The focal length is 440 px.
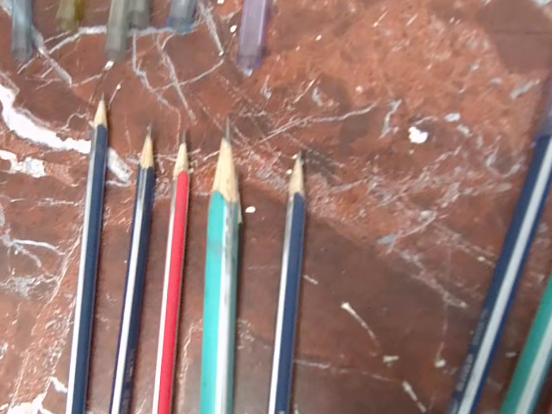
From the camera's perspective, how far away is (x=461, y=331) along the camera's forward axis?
152mm

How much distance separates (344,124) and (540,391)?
10.1 centimetres

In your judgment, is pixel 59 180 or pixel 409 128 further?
pixel 59 180

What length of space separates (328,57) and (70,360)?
154 mm

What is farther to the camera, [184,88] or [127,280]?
[184,88]

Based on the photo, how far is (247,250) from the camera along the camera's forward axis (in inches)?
6.67

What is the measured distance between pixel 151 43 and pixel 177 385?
0.460 ft

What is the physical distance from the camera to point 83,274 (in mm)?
171

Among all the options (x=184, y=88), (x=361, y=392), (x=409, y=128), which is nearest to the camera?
(x=361, y=392)

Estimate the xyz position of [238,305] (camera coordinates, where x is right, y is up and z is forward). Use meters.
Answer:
(-0.015, -0.034, 0.164)

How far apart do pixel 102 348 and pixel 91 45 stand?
5.28 inches

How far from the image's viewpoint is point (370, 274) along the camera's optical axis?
0.526ft

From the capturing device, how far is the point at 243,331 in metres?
0.162

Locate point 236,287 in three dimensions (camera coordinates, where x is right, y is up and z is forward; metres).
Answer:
(-0.016, -0.028, 0.166)

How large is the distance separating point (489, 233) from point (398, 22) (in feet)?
0.266

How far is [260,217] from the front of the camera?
0.565 feet

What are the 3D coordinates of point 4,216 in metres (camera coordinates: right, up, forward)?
(-0.128, -0.004, 0.193)

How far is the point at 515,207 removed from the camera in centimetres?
15.9

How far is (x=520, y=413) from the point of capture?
13.9 cm

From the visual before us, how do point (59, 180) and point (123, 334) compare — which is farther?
point (59, 180)

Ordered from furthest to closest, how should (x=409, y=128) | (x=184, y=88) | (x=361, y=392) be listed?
(x=184, y=88)
(x=409, y=128)
(x=361, y=392)

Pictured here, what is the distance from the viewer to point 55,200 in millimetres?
191

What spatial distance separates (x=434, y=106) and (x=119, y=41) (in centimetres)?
13.5
